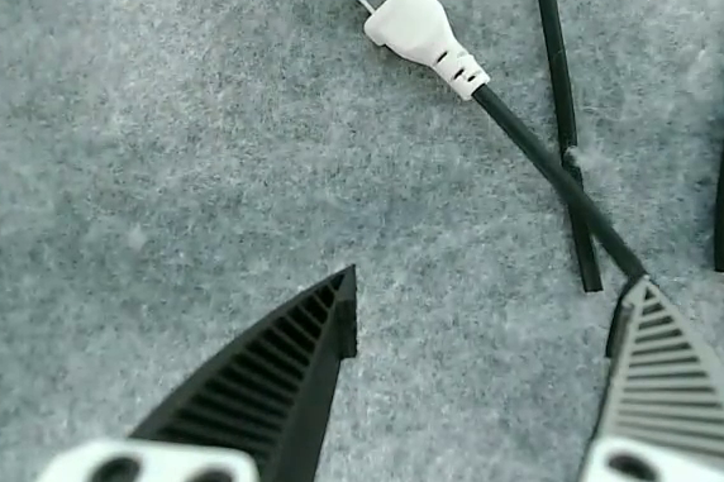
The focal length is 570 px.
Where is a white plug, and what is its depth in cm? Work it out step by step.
Location: (409, 23)
Opposite edges: (391, 49), (446, 14)
Size in the image = √((446 − 391)² + (49 − 14)²) = 65 px
True size ≈ 1.9 cm
Distance = focal length × true size ÷ size in the image = 570 × 1.9 ÷ 65 = 16.7 cm
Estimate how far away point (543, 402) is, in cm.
16.6
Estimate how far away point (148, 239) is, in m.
0.176
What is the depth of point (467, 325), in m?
0.169
